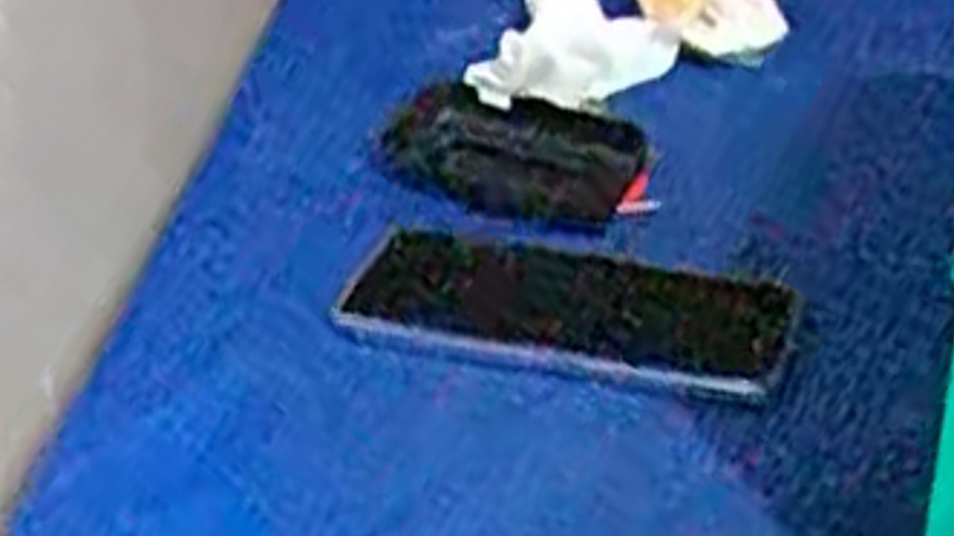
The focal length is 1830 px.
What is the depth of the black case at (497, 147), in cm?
76.5
